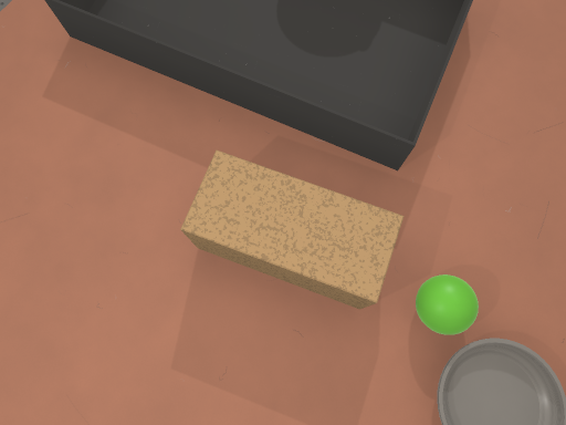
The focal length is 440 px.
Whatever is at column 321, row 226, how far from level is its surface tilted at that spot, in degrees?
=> Roughly 0°.
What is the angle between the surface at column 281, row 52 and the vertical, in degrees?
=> Roughly 90°.
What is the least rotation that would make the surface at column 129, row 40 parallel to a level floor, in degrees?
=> Roughly 90°.
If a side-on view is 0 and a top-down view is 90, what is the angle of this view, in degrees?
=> Roughly 74°.
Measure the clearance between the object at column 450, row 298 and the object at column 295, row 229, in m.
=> Roughly 0.031 m.
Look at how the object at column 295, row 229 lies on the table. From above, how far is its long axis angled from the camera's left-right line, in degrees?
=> Roughly 21°.
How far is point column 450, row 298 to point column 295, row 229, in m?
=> Roughly 0.108 m.
